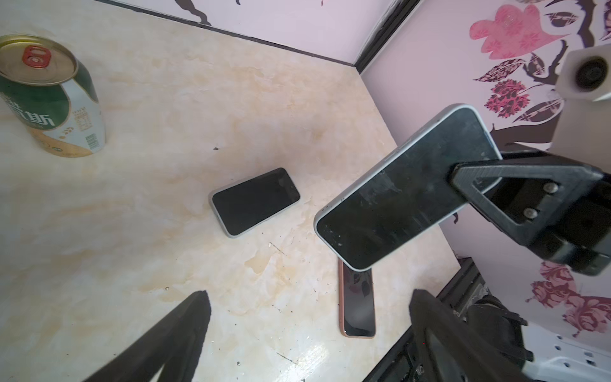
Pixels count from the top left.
(1) Tell which is farther away: pixel <298, 232> or pixel <468, 242>. Tell me briefly.
Solution: It's pixel <468, 242>.
(2) How far off is pixel <490, 139> from pixel <236, 347>? Tell me briefly.
Solution: Around 13.5 in.
(3) Which has the larger depth value, pixel <236, 347> or pixel <490, 139>? Tell me briefly.
Solution: Pixel <236, 347> is the more distant one.
(4) What's the length of the vector from pixel <253, 351> to pixel <77, 166>? Tell me briefly.
Solution: Straight line: 12.3 in.
